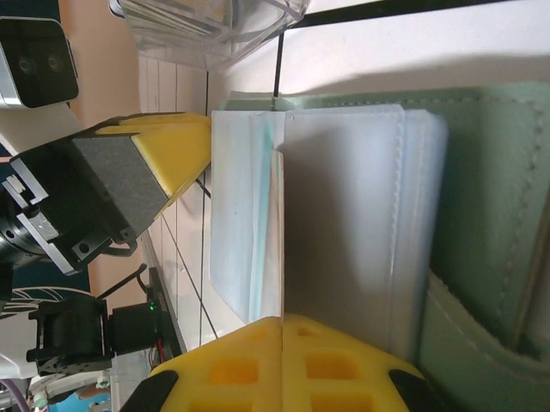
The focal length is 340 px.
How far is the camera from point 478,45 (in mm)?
64

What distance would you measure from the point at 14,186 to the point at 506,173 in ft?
0.669

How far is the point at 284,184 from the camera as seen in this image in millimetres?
112

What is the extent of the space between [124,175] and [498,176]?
6.36 inches

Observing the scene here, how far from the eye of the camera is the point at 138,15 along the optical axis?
13.0cm

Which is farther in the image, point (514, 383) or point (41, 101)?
point (41, 101)

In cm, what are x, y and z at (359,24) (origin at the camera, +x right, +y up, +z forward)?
(2.3, 5.0, 9.1)

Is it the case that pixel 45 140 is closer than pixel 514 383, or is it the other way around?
pixel 514 383

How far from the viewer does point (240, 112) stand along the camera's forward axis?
143mm

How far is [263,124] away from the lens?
0.413 ft

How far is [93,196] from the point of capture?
18.3 centimetres

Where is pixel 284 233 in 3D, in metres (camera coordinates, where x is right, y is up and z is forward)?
(0.003, -0.008, 0.114)

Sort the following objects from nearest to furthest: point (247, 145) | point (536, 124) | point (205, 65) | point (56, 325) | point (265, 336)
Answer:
point (536, 124) < point (265, 336) < point (247, 145) < point (205, 65) < point (56, 325)

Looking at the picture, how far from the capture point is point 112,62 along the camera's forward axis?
581 millimetres

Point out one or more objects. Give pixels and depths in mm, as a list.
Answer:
- sleeves [344, 215]: 89 mm
- holder [489, 215]: 64 mm

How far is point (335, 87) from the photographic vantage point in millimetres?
103

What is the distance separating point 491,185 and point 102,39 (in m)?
0.663

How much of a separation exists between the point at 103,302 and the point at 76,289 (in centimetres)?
33.7
